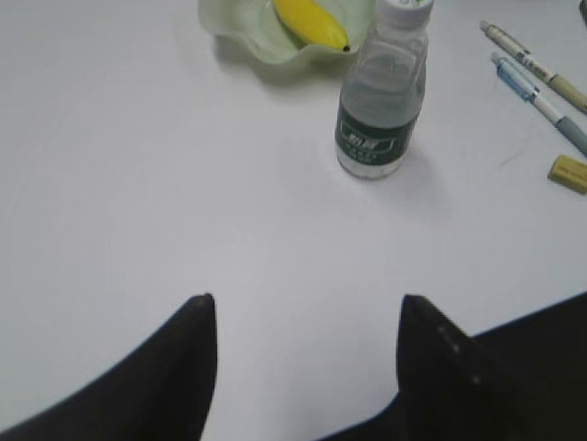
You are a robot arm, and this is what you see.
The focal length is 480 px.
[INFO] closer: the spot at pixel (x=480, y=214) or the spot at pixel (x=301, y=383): the spot at pixel (x=301, y=383)
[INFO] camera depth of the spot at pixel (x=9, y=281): 364 mm
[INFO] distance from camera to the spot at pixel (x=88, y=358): 335 mm
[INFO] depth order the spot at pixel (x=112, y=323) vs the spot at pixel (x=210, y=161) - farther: the spot at pixel (x=210, y=161)
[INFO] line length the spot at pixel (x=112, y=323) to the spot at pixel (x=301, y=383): 139 mm
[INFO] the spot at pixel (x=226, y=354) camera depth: 332 mm
